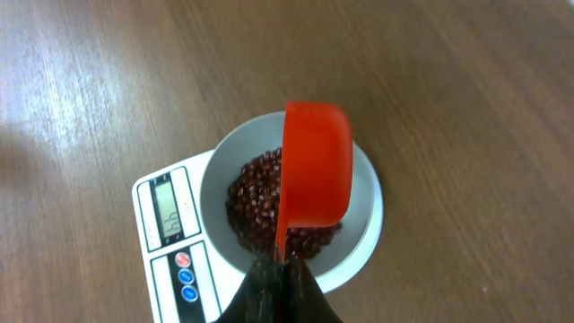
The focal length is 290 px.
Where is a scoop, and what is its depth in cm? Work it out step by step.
Pixel: (317, 137)
Edge pixels: (280, 180), (351, 185)
Span in the image = √((351 - 280)² + (185 - 180)²) = 71 px
Physical span ≈ 2.6 cm
Distance = focal length × physical span / span in the image = 290 × 2.6 / 71 = 10.6 cm
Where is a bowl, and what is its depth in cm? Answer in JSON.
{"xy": [256, 137], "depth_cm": 22.8}
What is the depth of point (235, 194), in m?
0.231
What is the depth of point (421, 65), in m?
0.317
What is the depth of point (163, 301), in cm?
25.0
